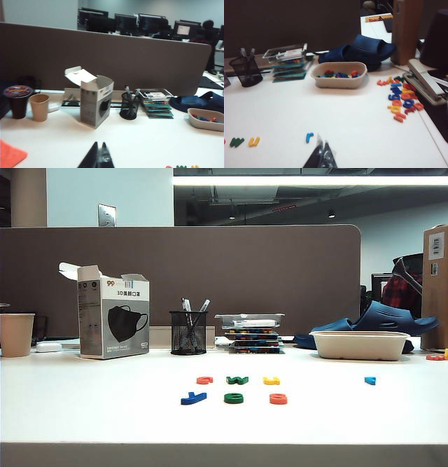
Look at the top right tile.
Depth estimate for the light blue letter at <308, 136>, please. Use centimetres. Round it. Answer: Approx. 38 centimetres
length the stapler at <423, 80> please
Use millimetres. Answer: Approx. 153 millimetres
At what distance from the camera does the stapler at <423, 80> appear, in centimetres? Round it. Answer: Approx. 44 centimetres
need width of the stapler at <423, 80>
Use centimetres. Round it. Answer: Approx. 5 centimetres
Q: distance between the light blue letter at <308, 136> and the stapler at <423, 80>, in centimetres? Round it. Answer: Approx. 34 centimetres
